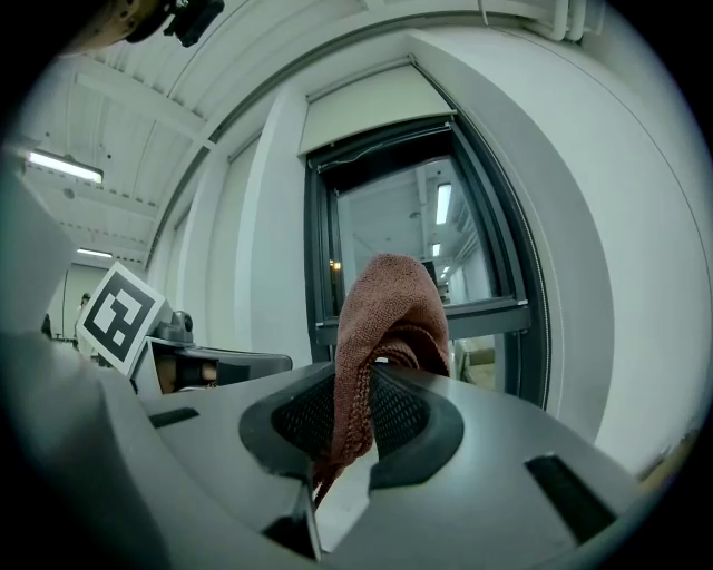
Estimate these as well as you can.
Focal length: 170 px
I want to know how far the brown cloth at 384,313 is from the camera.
About 9.5 centimetres.
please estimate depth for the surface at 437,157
About 69.9 centimetres.
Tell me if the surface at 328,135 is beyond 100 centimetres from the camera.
Nope.
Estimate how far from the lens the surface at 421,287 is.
About 10.1 centimetres.
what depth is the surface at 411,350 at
About 10.4 centimetres.
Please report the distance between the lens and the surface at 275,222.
About 51.3 centimetres.
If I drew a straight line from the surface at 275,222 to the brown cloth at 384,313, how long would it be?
About 55.4 centimetres.
